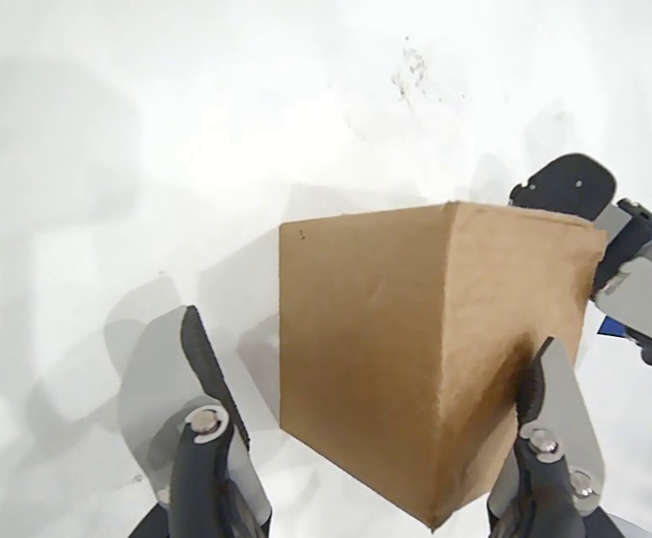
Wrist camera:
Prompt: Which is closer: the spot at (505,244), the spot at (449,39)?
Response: the spot at (505,244)

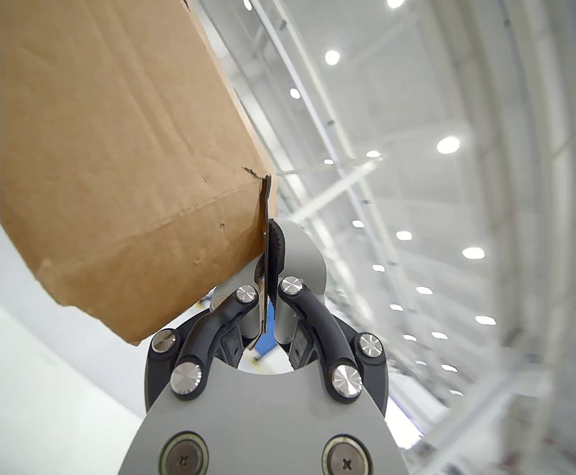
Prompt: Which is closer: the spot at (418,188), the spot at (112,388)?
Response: the spot at (112,388)

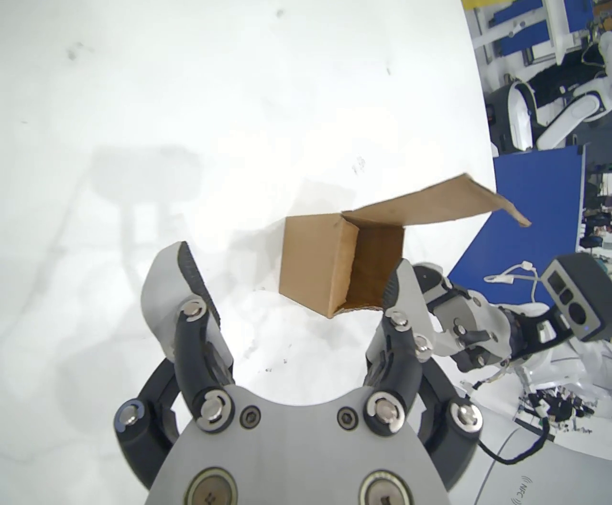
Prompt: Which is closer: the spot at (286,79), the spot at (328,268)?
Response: the spot at (328,268)

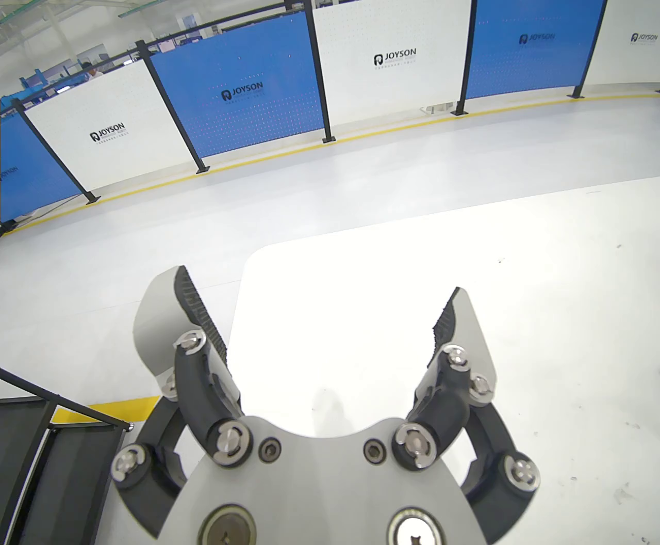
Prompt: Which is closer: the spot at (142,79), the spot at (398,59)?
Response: the spot at (142,79)

